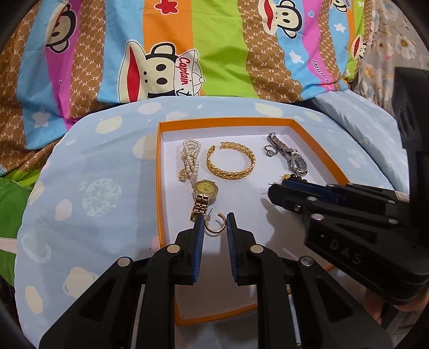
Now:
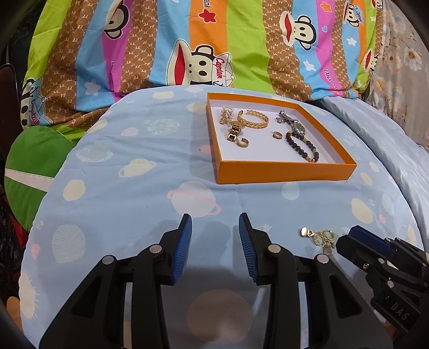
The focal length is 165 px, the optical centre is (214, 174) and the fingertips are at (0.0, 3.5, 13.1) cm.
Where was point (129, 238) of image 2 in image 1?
out of view
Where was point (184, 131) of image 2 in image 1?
[127, 205]
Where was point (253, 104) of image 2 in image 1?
[230, 130]
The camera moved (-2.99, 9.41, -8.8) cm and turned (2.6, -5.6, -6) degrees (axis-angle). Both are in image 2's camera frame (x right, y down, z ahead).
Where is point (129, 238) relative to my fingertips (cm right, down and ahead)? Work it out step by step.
Same point in image 1: out of view, so can't triangulate
Estimated depth ≈ 12.0 cm
Right of the camera ≈ -7.2 cm
Down from the camera ≈ 5.5 cm
Offset = (right, down, depth) − fingertips = (-7.2, 5.5, 12.0) − (0.0, 3.5, 13.1) = (-7.2, 2.0, -1.1) cm
Between the fingers? no
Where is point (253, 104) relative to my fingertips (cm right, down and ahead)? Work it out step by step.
Same point in image 1: (230, 130)
Lens distortion: too large to triangulate
Estimated depth ≈ 31.3 cm
Right of the camera ≈ 8.1 cm
Down from the camera ≈ -14.4 cm
Offset = (right, down, depth) − fingertips = (8.1, -14.4, 31.3) − (0.0, 3.5, 13.1) = (8.1, -17.9, 18.2) cm
Between the fingers? no
